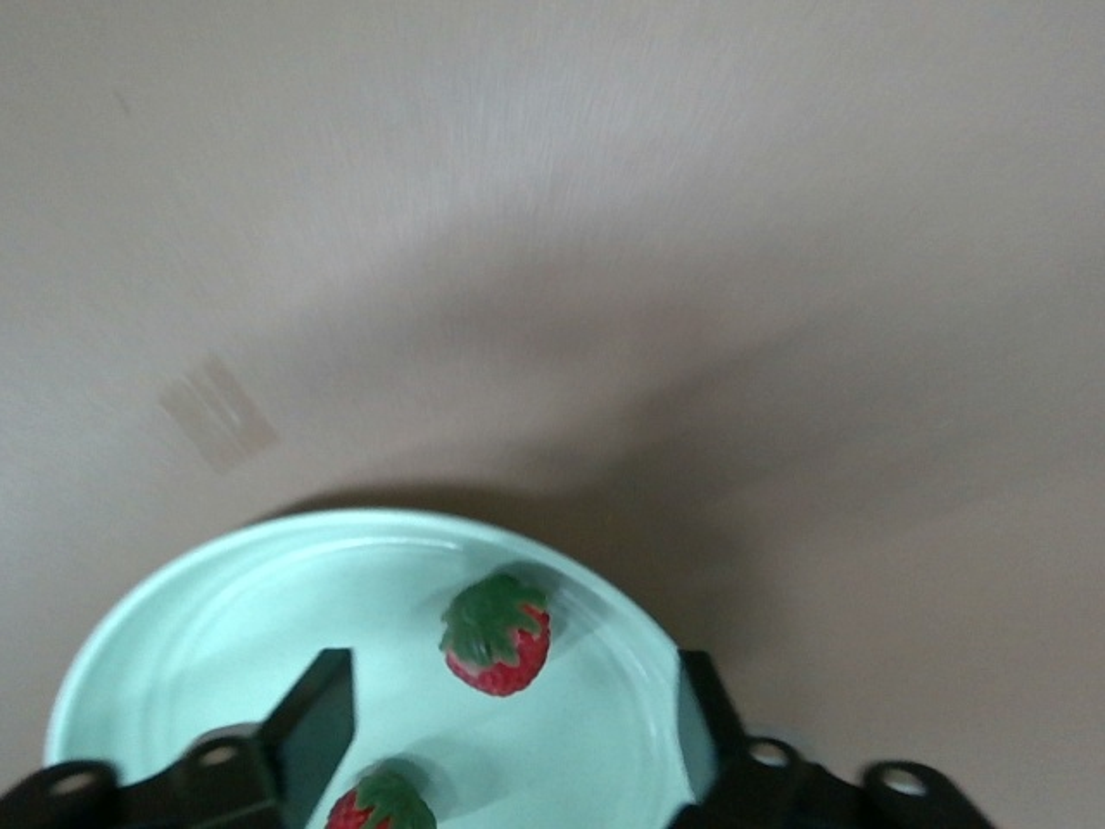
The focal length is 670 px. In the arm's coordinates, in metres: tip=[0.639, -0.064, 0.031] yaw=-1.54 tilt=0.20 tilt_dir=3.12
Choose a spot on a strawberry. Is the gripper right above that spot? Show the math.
Strawberry: pixel (496, 620)
Going straight down, the gripper lands at: (519, 642)
Error right in the picture ≈ -0.006 m
Error up in the picture ≈ 0.004 m
Picture right, in the arm's axes = (cos(yaw), sin(yaw)) = (cos(-1.54), sin(-1.54)) = (0.031, -1.000)
Picture up, in the arm's axes = (-sin(yaw), cos(yaw)) = (1.000, 0.031)
Move = error right * picture right + error up * picture up = -0.006 * (0.031, -1.000) + 0.004 * (1.000, 0.031) = (0.004, 0.006) m
Goal = tip + move = (0.639, -0.064) + (0.004, 0.006) = (0.643, -0.058) m
Length of the move = sqrt(0.004^2 + 0.006^2) = 0.007 m
Lined up (within 0.02 m)? 0.007 < 0.02, so yes
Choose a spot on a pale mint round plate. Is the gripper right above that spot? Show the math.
Pale mint round plate: pixel (197, 655)
Going straight down, the gripper lands at: (519, 642)
Error right in the picture ≈ -0.099 m
Error up in the picture ≈ -0.015 m
Picture right, in the arm's axes = (cos(yaw), sin(yaw)) = (cos(-1.54), sin(-1.54)) = (0.031, -1.000)
Picture up, in the arm's axes = (-sin(yaw), cos(yaw)) = (1.000, 0.031)
Move = error right * picture right + error up * picture up = -0.099 * (0.031, -1.000) + (-0.015) * (1.000, 0.031) = (-0.018, 0.099) m
Goal = tip + move = (0.639, -0.064) + (-0.018, 0.099) = (0.621, 0.035) m
Length of the move = sqrt((-0.018)^2 + 0.099^2) = 0.101 m
Lined up (within 0.02 m)? 0.101 >= 0.02, so no
